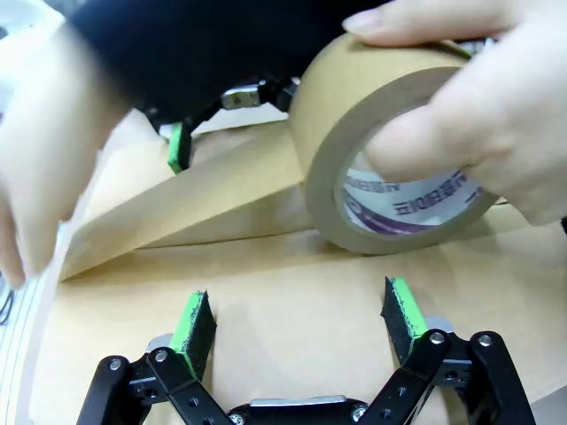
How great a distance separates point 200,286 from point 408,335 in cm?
10.4

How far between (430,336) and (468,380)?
22 millimetres

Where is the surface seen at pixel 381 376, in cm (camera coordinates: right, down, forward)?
(4.1, 6.2, 11.5)

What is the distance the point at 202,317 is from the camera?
0.419ft

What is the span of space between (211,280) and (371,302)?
81mm

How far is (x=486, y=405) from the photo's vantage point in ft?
0.23

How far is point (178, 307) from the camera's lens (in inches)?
6.06

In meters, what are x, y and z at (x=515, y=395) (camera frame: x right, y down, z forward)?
(0.067, 0.049, 0.064)

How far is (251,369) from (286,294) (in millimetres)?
41

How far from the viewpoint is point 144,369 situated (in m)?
0.10

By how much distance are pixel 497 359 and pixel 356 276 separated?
3.34 inches

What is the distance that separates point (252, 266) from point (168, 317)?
50mm

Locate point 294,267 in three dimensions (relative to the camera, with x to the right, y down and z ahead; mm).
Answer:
(8, 23, 163)

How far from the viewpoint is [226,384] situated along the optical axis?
0.410 ft

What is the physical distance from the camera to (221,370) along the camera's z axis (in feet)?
0.42

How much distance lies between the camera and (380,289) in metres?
0.15

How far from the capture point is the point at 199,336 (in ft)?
0.40

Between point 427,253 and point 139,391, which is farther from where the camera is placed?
point 427,253

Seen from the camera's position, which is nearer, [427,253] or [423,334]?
[423,334]

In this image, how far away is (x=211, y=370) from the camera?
0.418 feet
